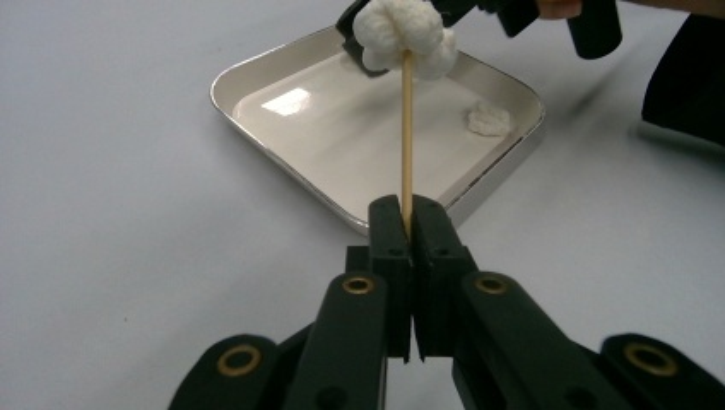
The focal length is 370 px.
[request] When you look at this picture and think about how far things are from the camera, which would you say is nearer, the spot at [17, 246] or the spot at [74, 356]? Format: JSON
[reply] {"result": "spot at [74, 356]"}
[request] Where in the image can you see the tray? Format: JSON
[reply] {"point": [259, 72]}
[request] Say how far the spot at [38, 132] is from the spot at [351, 123]. Measure in inches. Format: JSON
[reply] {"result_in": 6.6}
